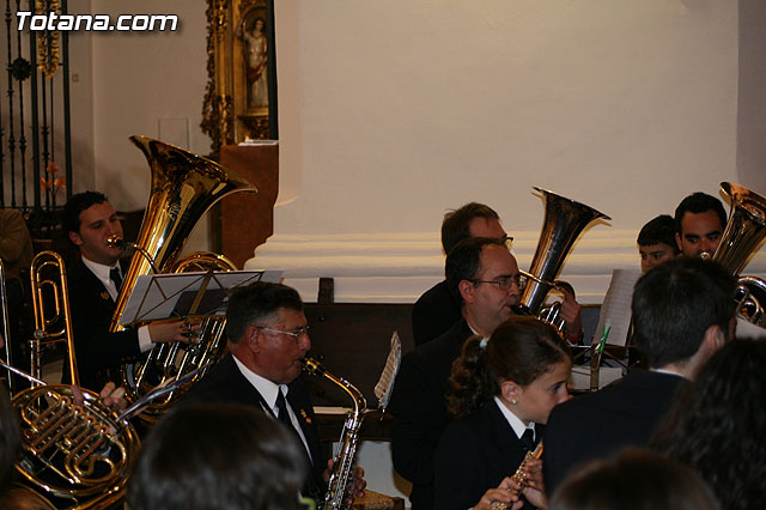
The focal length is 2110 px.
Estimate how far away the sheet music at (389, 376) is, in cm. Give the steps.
Edge pixels: (399, 336), (378, 407)
Physical span ~ 24.3 cm
Span in pixels = sqrt((399 - 378)**2 + (407 - 336)**2) = 74 px
Distance from the camera = focal length * physical span / span in pixels = 2110 * 24.3 / 74 = 692.9 cm
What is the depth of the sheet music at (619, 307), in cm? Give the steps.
Edge pixels: (624, 269), (609, 345)
Physical span ~ 30.3 cm
Span in pixels = sqrt((624 - 609)**2 + (345 - 269)**2) = 77 px
Distance from the camera = focal length * physical span / span in pixels = 2110 * 30.3 / 77 = 830.3 cm
